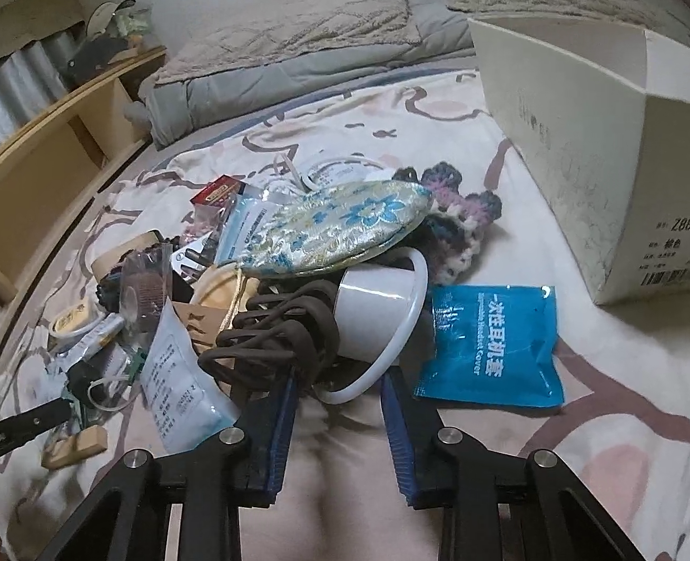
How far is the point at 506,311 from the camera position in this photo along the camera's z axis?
13.8cm

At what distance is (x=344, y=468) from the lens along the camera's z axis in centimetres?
12.6

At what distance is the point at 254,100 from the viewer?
67.2 cm

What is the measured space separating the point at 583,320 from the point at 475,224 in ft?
0.262

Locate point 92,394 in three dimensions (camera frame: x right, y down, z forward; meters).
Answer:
(-0.192, 0.085, 0.181)

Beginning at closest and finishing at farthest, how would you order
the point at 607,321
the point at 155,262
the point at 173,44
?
the point at 607,321, the point at 155,262, the point at 173,44

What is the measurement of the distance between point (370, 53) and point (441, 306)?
692 mm

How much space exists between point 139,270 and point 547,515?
276 millimetres

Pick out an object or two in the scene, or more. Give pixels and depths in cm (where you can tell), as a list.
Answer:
- blue packet (493,346): 12.8 cm
- floral brocade pouch (332,230): 15.4 cm
- white ring (390,330)
- coiled brown cord (279,335)
- white shoebox (627,151)

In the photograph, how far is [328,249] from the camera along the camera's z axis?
146 mm

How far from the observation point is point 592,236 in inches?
5.19

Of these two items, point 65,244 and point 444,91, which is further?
point 65,244

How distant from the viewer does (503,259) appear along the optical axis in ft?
0.573

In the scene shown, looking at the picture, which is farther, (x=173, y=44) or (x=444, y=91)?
(x=173, y=44)

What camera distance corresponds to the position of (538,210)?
196mm

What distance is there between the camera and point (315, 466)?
0.130 m

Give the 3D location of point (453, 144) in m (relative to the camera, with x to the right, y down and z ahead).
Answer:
(0.106, -0.134, 0.286)

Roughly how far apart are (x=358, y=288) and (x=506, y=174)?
0.185 meters
